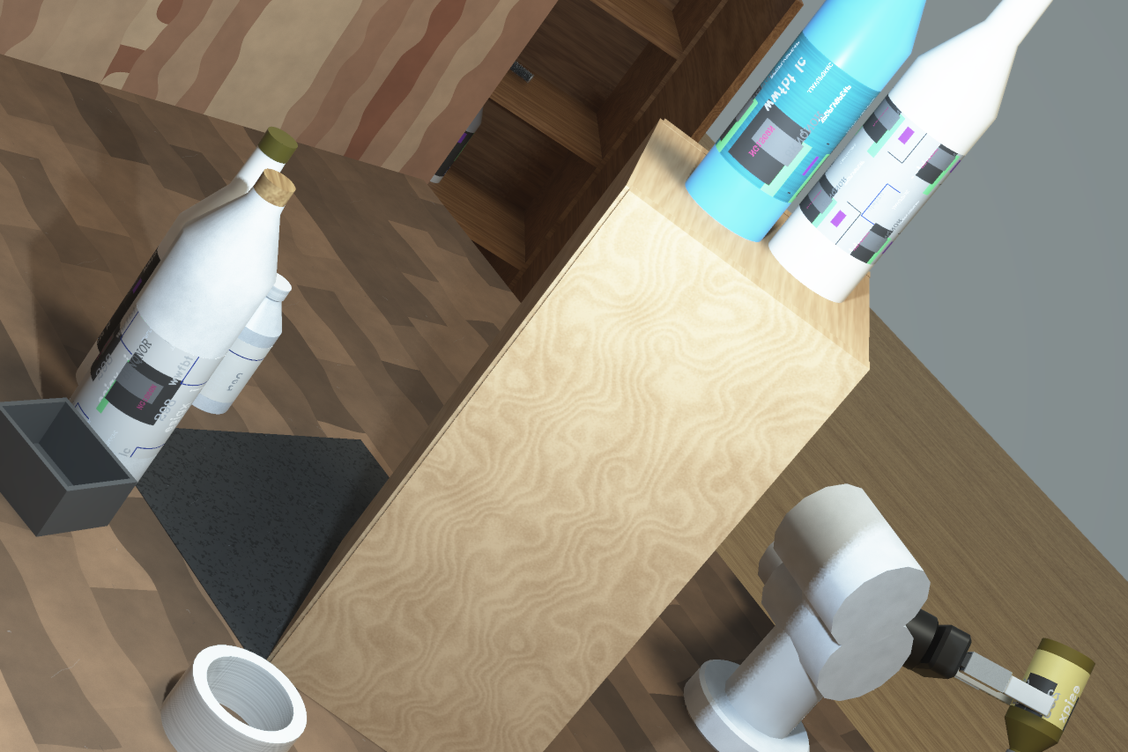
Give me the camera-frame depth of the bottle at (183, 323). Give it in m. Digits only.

1.56

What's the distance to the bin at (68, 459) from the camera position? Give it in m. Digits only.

1.60

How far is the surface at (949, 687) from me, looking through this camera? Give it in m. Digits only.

4.39

